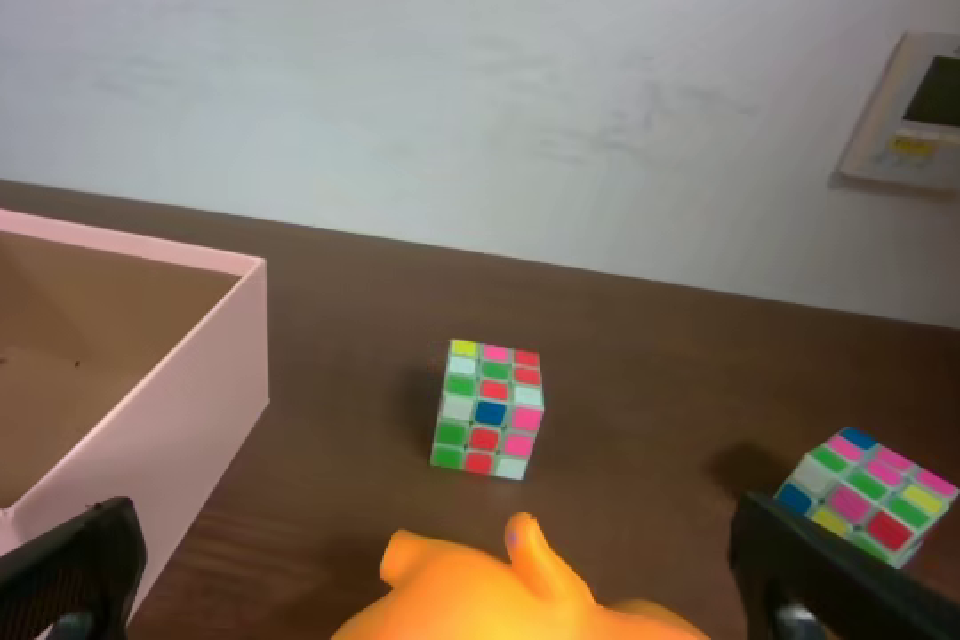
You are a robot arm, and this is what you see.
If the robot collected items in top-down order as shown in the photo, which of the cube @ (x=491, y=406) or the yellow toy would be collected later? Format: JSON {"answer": "the yellow toy"}
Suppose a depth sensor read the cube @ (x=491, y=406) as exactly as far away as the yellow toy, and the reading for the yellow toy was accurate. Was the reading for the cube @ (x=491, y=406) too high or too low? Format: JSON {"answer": "too low"}
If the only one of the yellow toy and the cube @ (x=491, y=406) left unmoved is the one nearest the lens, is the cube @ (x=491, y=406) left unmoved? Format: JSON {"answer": "no"}
